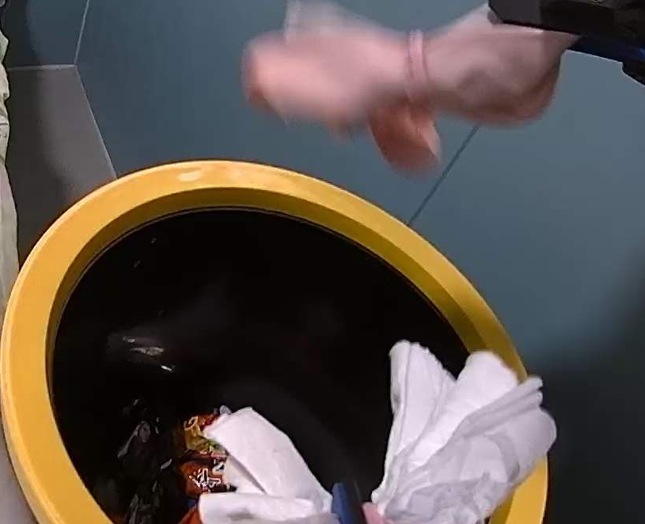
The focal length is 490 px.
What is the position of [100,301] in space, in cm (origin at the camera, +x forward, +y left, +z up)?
(22.7, 11.1, -1.6)

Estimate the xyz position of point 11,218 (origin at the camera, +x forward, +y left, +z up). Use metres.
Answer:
(0.320, 0.234, 0.047)

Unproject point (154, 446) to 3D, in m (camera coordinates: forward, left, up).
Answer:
(0.326, 0.125, -0.133)

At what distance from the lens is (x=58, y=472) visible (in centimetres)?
12.4

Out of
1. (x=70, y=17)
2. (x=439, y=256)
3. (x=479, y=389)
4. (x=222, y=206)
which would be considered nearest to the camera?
(x=479, y=389)

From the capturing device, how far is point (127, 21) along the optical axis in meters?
1.017

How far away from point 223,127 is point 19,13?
3.796ft

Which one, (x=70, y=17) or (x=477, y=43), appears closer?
(x=477, y=43)

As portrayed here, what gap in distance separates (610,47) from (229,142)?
58.2 cm

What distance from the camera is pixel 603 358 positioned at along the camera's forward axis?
11.37 inches

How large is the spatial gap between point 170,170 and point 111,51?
110.6 cm

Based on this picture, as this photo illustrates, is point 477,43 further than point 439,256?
No

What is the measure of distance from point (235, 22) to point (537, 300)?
549mm

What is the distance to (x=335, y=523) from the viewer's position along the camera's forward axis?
9.2 centimetres

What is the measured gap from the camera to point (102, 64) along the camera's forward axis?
118.3cm

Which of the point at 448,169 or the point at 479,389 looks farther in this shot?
the point at 448,169

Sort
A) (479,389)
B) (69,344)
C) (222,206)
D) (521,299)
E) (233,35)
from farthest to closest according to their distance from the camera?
1. (233,35)
2. (521,299)
3. (222,206)
4. (69,344)
5. (479,389)

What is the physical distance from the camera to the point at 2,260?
0.272 m

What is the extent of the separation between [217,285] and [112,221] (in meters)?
0.101

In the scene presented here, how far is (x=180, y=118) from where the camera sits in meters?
0.787

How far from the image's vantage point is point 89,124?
4.017ft

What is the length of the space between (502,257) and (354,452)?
18.2cm

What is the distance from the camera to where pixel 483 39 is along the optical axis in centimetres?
15.1
